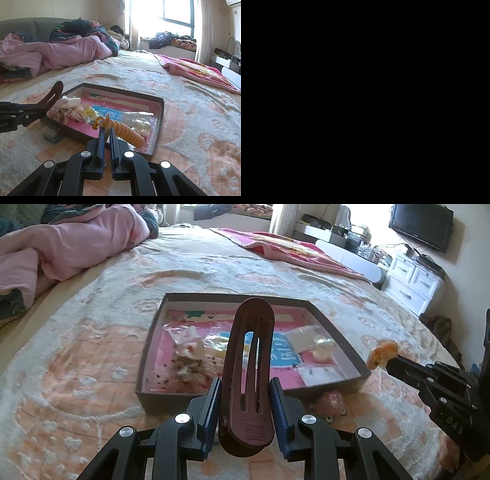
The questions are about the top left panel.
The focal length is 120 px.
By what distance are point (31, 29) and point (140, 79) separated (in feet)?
4.472

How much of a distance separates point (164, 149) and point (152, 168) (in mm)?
186

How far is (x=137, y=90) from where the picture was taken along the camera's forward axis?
48.2 cm

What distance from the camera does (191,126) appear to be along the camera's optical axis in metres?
0.294

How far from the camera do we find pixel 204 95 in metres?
0.489

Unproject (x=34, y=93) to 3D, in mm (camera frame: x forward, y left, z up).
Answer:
(419, 373, 25)

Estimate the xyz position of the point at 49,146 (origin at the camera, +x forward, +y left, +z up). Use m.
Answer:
(0.202, 0.147, -0.102)

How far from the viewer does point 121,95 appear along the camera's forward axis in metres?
0.405

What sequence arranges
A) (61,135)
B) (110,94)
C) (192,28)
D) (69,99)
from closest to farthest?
(61,135)
(69,99)
(110,94)
(192,28)

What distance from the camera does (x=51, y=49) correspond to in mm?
646

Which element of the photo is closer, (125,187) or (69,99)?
(125,187)

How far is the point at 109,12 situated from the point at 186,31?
215.3cm

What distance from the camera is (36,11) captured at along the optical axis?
3.332 ft

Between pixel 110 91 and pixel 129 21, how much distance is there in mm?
2502

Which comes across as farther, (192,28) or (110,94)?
(192,28)

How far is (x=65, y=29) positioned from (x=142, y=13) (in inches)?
91.43

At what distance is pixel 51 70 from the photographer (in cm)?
71.4

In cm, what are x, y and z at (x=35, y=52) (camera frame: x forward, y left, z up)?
(60.4, 56.3, 31.8)

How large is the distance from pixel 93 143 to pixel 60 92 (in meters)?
0.139

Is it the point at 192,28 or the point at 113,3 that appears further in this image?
the point at 192,28

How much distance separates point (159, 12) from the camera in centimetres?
254.2

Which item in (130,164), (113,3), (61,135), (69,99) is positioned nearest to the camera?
(130,164)

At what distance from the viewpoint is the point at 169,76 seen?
67.6 centimetres
